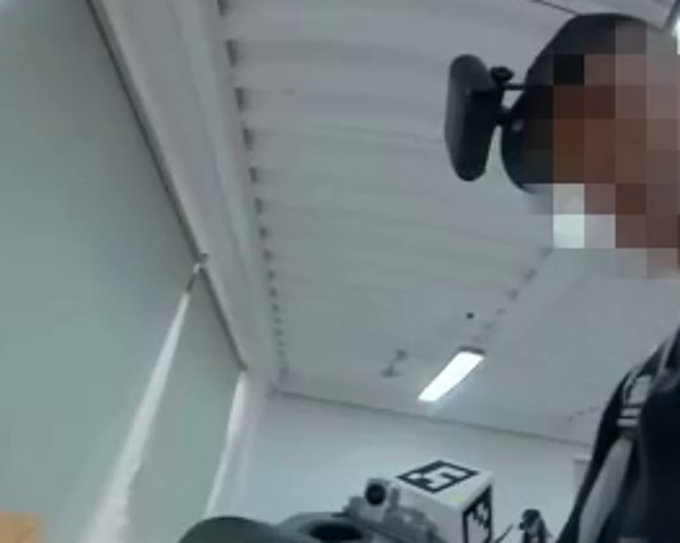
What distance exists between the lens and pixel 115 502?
1.363 m

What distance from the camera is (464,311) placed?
3141mm

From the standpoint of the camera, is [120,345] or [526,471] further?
[526,471]

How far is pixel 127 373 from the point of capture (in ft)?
5.030

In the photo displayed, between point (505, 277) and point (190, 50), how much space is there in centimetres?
229.9

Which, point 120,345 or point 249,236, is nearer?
point 120,345

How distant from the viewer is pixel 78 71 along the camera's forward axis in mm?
1102

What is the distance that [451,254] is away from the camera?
2671 millimetres

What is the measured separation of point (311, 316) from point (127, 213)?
219.8cm

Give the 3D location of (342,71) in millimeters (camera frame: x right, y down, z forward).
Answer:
(33, -896, 1794)

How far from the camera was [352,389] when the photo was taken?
454.3cm

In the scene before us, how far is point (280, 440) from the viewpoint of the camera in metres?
4.164

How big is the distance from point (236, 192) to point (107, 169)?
2.738ft

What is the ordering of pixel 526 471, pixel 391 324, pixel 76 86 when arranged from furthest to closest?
1. pixel 526 471
2. pixel 391 324
3. pixel 76 86

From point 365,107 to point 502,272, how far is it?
145.5 cm

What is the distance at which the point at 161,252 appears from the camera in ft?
6.027

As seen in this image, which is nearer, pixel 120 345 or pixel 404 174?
pixel 120 345

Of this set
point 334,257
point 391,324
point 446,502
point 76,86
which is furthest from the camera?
point 391,324

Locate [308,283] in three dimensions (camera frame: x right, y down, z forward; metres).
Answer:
(-0.237, 0.084, 3.099)

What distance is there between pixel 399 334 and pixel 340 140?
6.454ft

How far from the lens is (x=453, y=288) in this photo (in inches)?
115.92

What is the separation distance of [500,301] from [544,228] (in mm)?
765

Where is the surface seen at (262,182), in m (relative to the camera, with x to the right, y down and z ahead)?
(-0.436, -0.532, 2.341)
